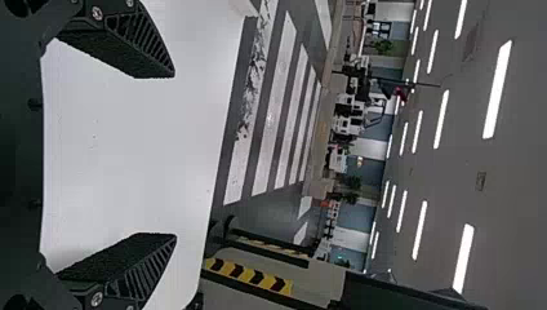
Tell me the distance from the viewpoint to pixel (x=370, y=203). I need it in m. Digits only.
12.61
Q: distance between pixel (x=292, y=48) and pixel (x=370, y=203)? I need it in m. Digits only.
10.34
Depth to pixel (x=241, y=47), please. I need it in m. Digits only.
2.40
Tell me the distance from the camera to pixel (x=292, y=48). I need it in m. Digits only.
3.80
